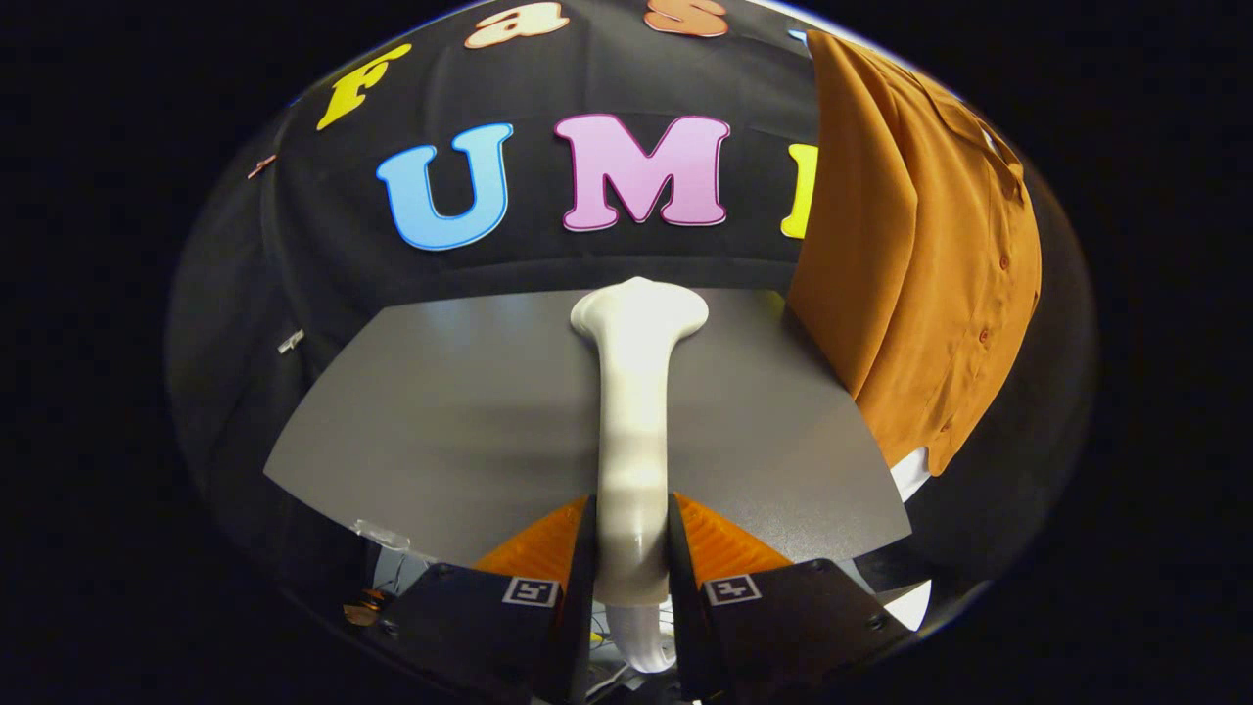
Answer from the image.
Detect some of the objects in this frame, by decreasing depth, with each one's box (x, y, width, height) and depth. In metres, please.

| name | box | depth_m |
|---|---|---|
| yellow letter | [781, 144, 37, 95] | 0.663 |
| pink letter M | [555, 115, 175, 116] | 0.501 |
| blue letter U | [376, 123, 137, 128] | 0.433 |

